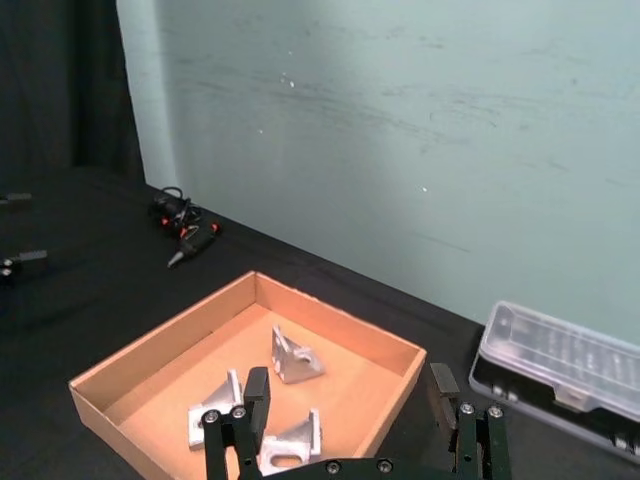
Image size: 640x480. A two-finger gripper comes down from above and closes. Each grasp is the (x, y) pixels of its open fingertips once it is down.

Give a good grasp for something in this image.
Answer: [[267, 333], [317, 388]]

